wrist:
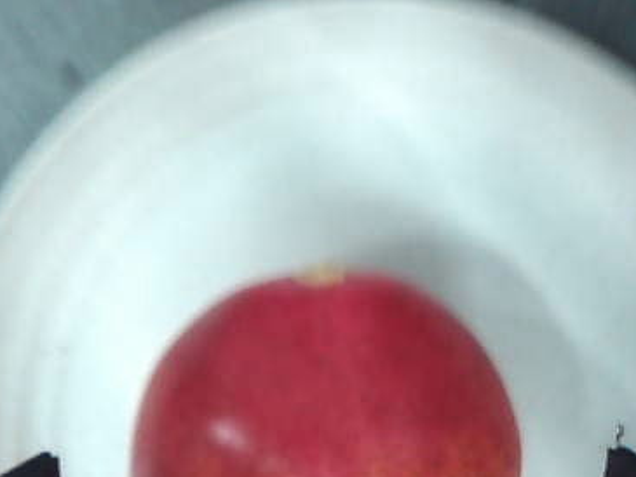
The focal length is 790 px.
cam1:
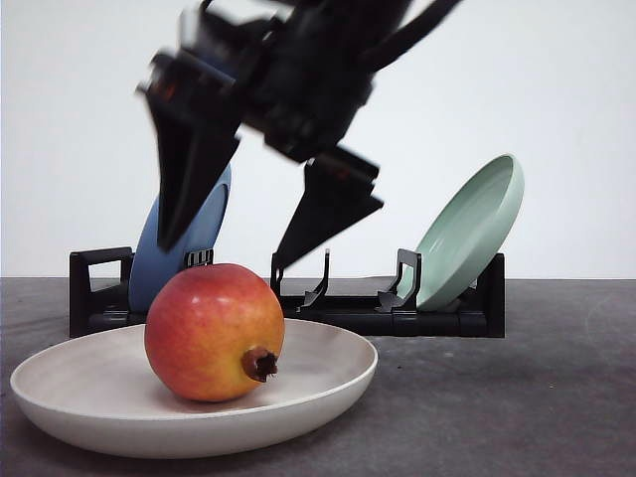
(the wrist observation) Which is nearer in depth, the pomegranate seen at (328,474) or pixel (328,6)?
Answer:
The pomegranate seen at (328,474)
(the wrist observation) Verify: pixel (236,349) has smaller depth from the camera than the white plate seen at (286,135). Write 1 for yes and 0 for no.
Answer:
1
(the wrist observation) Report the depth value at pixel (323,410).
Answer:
13 centimeters
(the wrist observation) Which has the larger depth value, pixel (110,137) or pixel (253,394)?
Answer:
Pixel (110,137)
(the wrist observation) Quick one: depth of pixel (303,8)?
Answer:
19 centimeters
